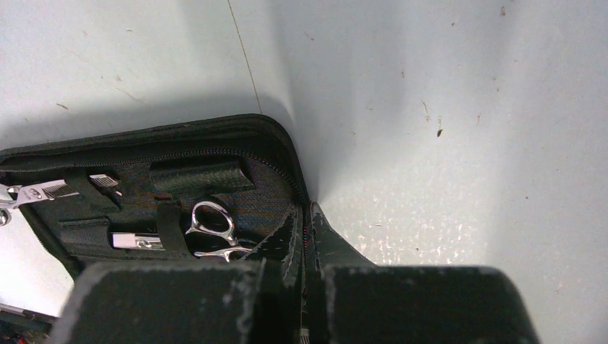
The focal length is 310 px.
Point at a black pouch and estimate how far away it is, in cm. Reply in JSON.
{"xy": [140, 173], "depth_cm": 16.3}
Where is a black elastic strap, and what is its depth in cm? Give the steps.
Pixel: (77, 177)
Endpoints: (69, 171), (111, 212)
Apparent size = √((111 − 69)² + (212 − 171)²) = 59 px
Real size ≈ 3.3 cm
Distance from the camera = focal length × real size / apparent size = 310 × 3.3 / 59 = 17.3 cm
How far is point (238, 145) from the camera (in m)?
0.14
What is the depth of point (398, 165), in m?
0.13
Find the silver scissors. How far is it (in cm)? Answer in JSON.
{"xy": [197, 227], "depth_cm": 16.7}
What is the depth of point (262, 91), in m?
0.13
